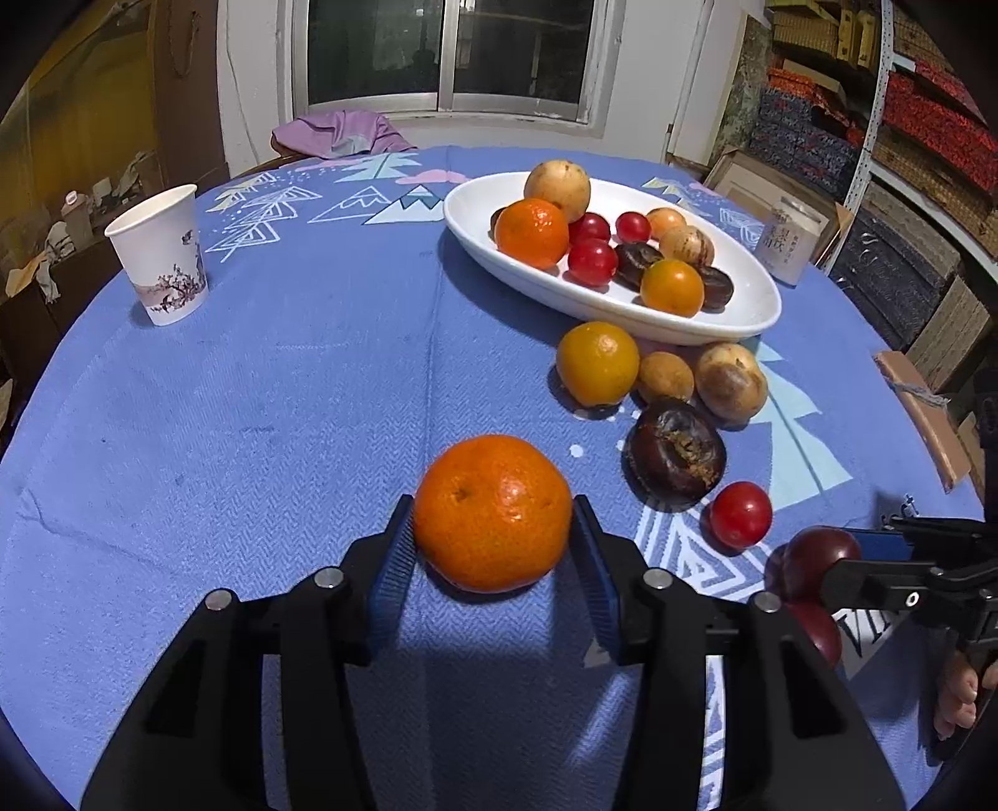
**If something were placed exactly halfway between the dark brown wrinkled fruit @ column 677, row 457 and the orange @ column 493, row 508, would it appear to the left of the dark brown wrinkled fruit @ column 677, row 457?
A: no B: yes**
B: yes

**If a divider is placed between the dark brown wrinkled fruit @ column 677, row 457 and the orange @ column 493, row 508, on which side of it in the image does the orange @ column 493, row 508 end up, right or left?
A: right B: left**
B: left

